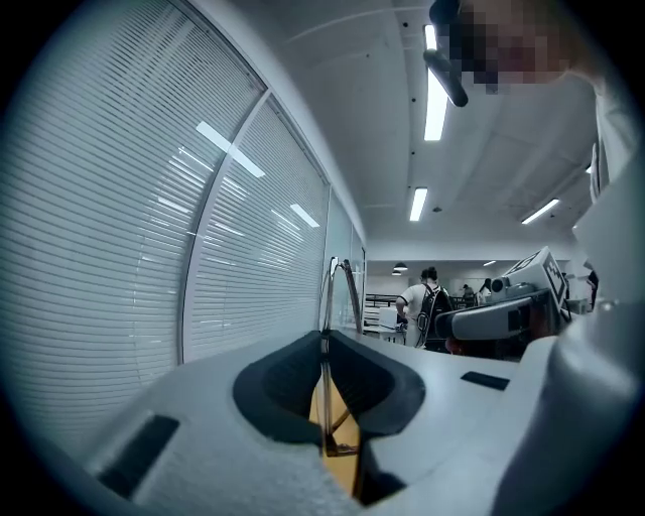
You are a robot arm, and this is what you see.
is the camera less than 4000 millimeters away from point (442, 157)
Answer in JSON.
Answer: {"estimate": true}
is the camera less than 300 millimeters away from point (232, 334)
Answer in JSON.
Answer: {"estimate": false}
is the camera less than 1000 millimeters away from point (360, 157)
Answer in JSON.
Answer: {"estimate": false}
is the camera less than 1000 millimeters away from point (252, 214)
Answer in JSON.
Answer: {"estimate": true}
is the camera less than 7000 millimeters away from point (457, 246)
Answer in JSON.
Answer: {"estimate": true}
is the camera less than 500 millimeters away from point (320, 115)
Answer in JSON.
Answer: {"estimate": false}
